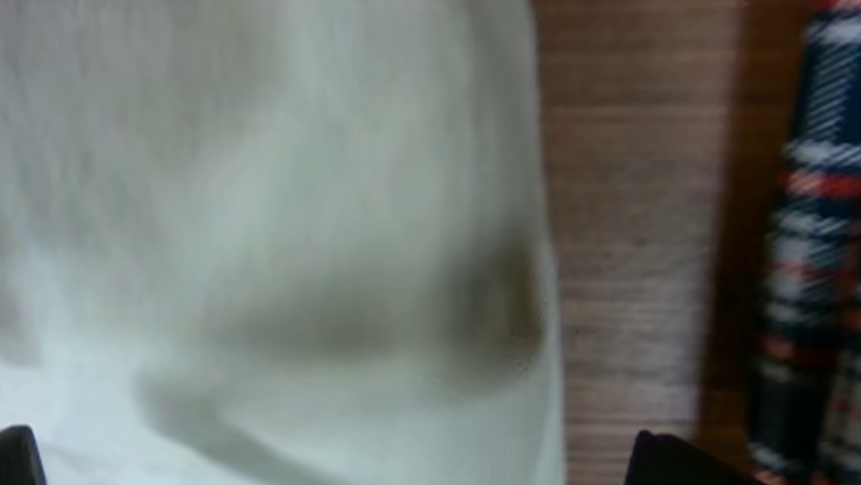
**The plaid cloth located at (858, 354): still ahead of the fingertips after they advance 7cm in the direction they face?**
Nope.

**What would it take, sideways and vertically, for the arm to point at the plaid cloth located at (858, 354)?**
Right 10.1cm and up 0.0cm.

